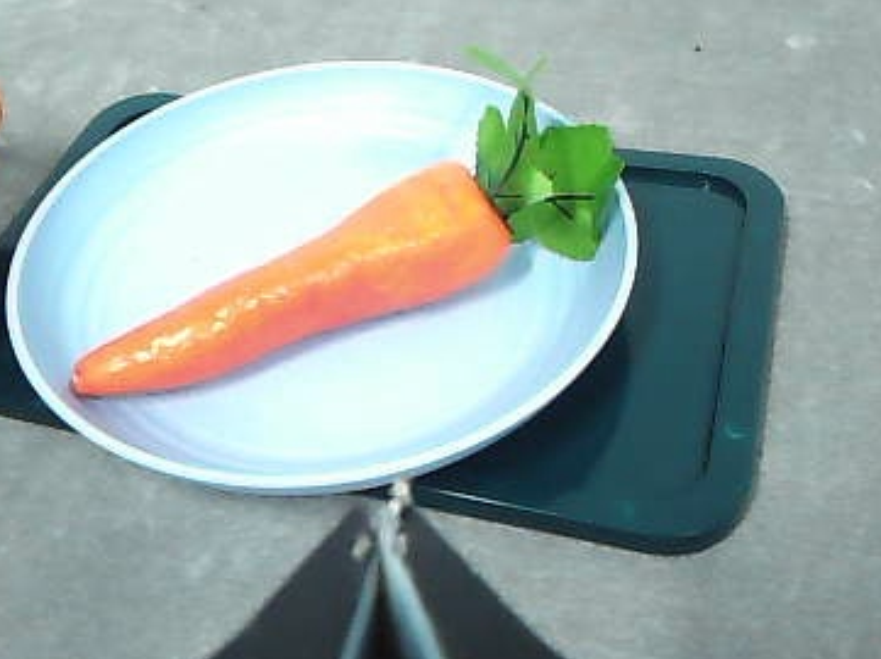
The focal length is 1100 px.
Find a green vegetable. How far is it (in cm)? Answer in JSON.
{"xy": [547, 176], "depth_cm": 34.6}
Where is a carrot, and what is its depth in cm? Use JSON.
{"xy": [428, 237], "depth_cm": 33.3}
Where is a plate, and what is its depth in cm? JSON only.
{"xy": [245, 167], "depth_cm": 40.9}
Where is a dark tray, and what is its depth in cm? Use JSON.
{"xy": [640, 460], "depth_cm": 31.4}
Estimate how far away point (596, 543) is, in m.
0.303
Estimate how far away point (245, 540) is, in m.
0.314
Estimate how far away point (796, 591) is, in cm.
28.8
